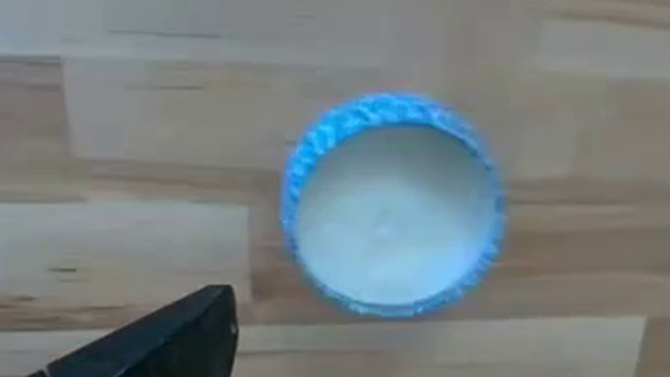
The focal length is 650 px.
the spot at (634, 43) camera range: 20 cm
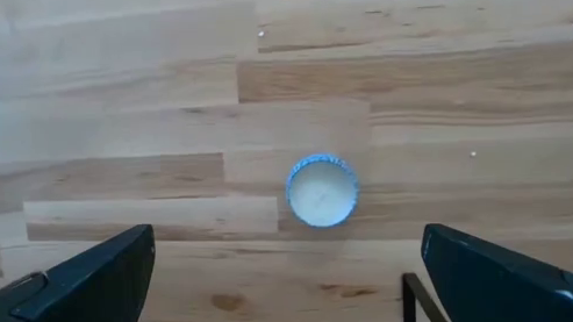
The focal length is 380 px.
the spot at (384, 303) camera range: 36 cm
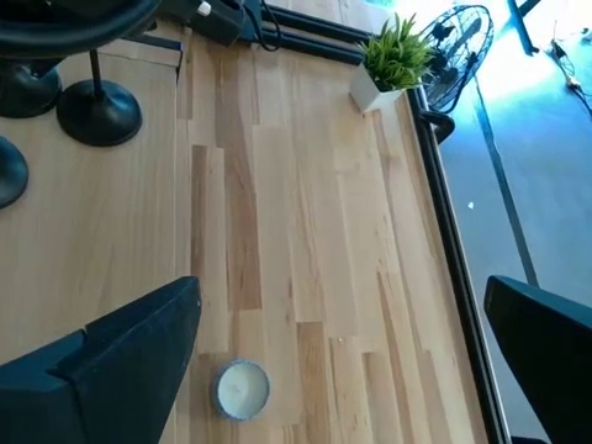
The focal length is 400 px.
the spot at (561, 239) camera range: 217 cm
